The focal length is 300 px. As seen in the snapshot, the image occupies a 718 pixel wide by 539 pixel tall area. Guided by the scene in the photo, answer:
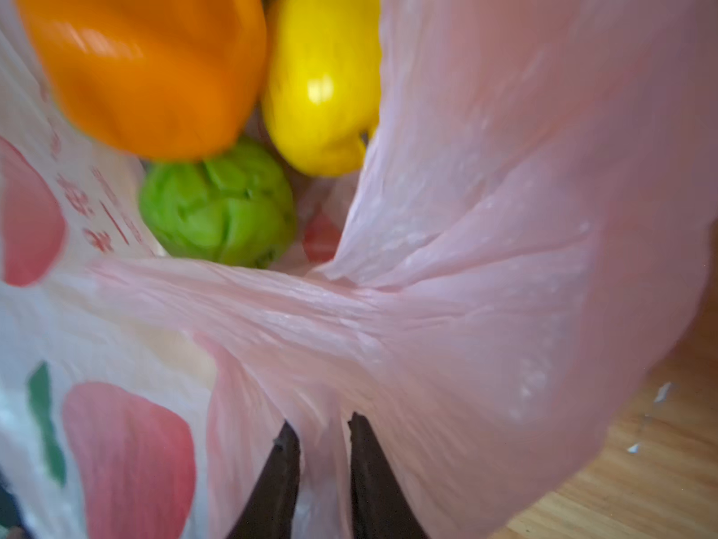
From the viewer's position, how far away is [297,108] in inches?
3.95

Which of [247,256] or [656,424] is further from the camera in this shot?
[656,424]

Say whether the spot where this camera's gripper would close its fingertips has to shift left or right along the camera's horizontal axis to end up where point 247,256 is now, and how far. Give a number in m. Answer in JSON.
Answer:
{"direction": "left", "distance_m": 0.041}

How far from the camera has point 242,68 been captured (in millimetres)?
87

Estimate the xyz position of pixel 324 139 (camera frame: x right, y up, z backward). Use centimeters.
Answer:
(-1.3, 4.3, -10.6)

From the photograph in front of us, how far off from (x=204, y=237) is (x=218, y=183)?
0.93 inches

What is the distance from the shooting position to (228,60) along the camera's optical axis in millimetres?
83

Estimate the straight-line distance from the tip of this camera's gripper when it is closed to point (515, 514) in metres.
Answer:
0.164

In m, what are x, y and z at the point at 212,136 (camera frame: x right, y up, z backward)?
(-0.050, 0.042, -0.096)

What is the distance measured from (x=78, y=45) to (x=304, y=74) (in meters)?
0.062

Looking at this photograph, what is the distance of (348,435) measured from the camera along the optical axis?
0.317 ft

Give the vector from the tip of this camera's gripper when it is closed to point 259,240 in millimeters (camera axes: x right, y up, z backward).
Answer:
(-35, 61, -40)

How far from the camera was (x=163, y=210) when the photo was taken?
0.122 m

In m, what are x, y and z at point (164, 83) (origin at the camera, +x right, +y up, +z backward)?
(-0.056, 0.050, -0.080)

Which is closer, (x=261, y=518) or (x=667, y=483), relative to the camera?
(x=261, y=518)

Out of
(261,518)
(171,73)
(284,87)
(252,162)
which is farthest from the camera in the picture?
(252,162)

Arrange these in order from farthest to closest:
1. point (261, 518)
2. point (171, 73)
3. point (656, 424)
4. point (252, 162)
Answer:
1. point (656, 424)
2. point (252, 162)
3. point (171, 73)
4. point (261, 518)

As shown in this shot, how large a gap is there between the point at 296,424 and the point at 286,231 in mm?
81

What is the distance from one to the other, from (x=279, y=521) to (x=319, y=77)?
4.37 inches

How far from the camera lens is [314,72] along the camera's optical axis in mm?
95

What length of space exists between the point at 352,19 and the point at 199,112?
5.4 cm

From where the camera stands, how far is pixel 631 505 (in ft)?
0.629

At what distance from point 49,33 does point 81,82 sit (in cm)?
1.1

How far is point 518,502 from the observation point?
0.188 meters

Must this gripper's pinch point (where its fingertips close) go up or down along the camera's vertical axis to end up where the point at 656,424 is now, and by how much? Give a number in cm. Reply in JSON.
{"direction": "down", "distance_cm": 3.1}

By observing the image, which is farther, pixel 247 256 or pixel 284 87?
pixel 247 256

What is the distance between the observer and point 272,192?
13.1 centimetres
